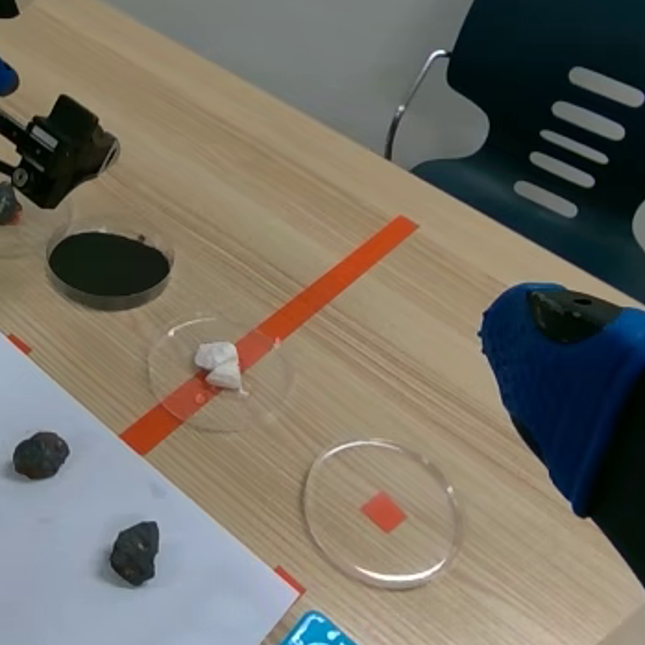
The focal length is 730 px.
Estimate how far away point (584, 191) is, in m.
1.21
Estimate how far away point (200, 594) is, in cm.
36.9
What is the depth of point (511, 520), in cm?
43.4
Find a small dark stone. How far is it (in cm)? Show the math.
Location: (133, 551)
Opposite edges: (133, 525), (133, 584)
Span in pixels = 584 - 525 = 59 px
Actual span ≈ 2.9 cm
Depth = focal length * actual span / span in pixels = 730 * 2.9 / 59 = 35.9 cm
